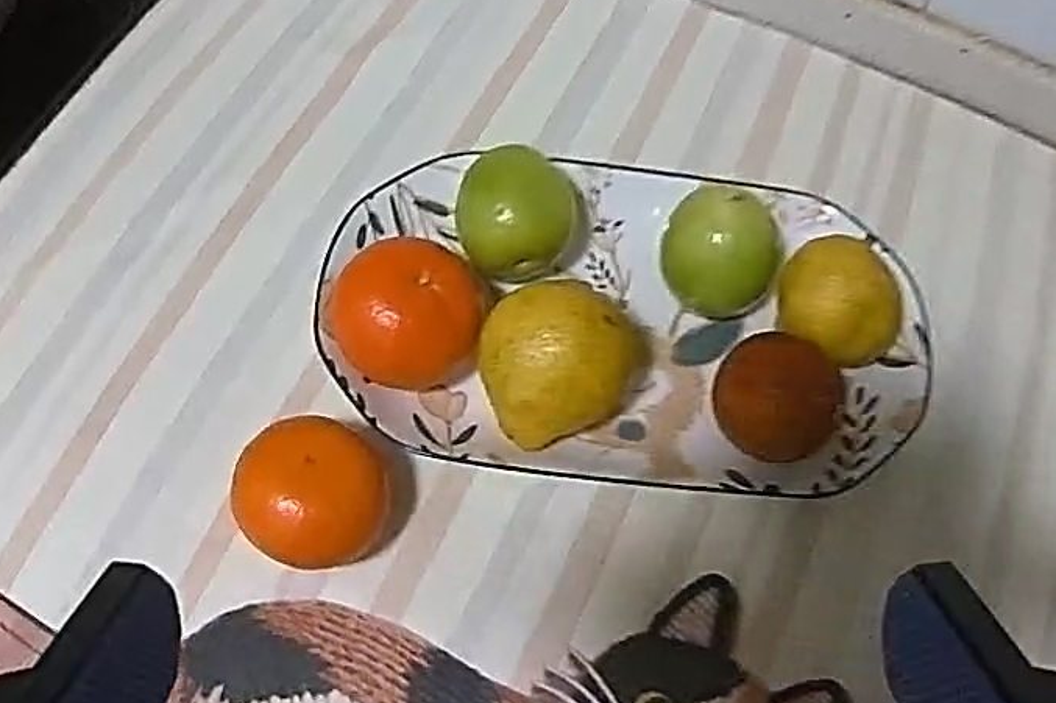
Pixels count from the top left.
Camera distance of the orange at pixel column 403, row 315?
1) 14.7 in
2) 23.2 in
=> 1
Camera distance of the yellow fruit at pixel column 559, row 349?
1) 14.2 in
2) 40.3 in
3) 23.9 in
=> 1
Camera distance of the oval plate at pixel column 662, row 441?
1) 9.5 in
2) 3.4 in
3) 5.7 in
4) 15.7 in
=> 4
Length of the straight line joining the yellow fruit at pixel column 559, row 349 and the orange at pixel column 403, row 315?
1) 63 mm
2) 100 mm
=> 1
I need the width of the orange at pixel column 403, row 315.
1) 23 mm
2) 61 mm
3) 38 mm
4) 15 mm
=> 2
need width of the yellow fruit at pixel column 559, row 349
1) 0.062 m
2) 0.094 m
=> 1
